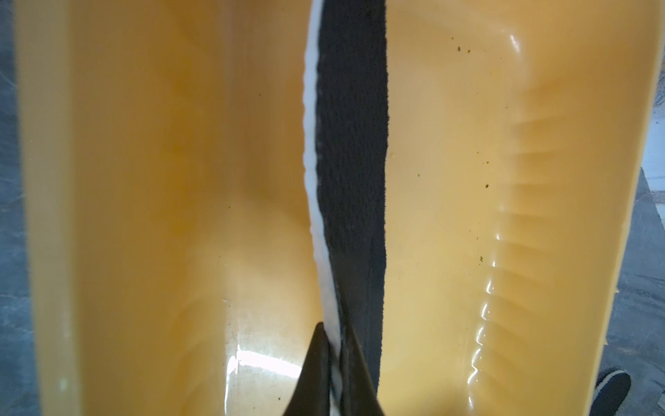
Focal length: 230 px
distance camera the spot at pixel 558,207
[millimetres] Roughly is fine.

150 mm

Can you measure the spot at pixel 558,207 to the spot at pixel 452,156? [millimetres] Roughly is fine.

75 mm

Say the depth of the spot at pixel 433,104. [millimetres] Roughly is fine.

144 mm

